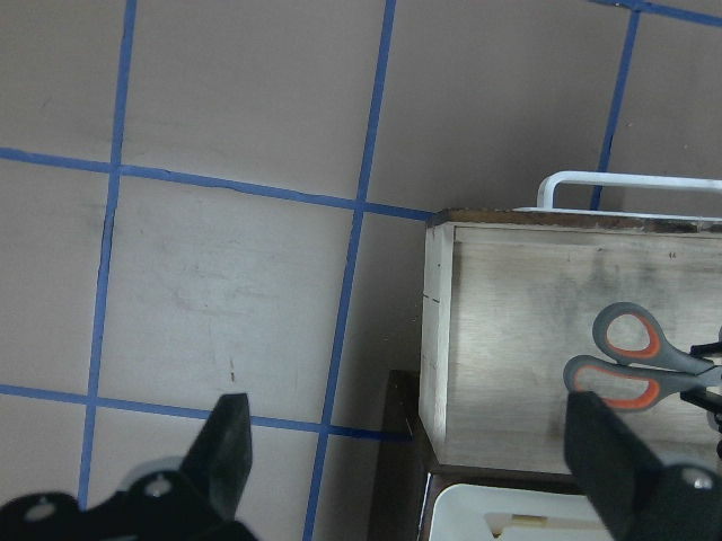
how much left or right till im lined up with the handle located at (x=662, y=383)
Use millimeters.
Looks like 194mm right.

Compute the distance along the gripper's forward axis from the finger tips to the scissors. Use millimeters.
Still 199mm.

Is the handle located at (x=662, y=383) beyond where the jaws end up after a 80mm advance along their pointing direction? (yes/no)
yes

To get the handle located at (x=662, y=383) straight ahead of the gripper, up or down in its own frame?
Move down.

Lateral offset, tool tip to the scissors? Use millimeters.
Around 203mm right.

